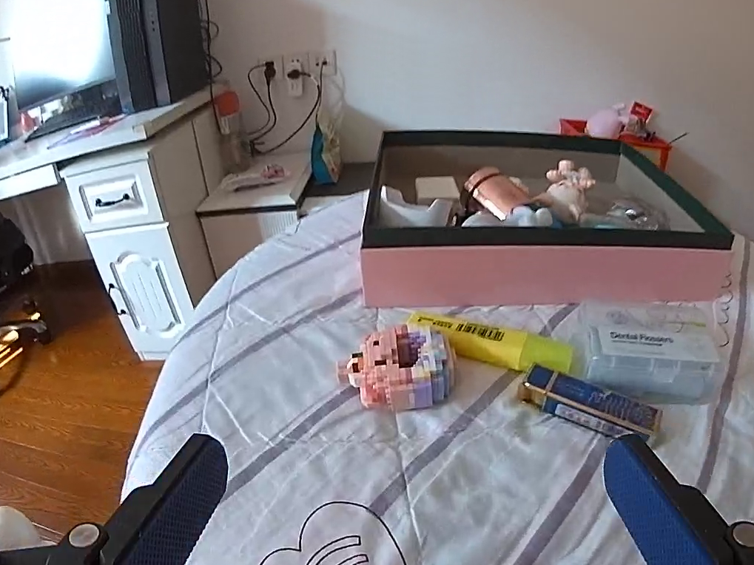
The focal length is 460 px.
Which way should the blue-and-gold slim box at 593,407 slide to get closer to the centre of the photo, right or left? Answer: Left
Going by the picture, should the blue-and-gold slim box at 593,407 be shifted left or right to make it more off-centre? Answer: Right
